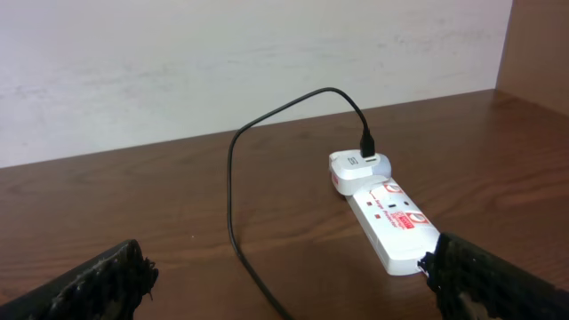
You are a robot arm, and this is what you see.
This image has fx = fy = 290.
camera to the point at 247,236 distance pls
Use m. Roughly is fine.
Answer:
around 0.34 m
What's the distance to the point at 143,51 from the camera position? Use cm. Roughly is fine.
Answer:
around 52 cm
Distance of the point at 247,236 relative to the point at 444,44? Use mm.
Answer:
around 546 mm
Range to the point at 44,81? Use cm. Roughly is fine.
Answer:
around 52 cm
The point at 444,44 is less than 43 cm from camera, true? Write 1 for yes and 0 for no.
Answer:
0
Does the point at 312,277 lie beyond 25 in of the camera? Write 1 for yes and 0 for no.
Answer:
0
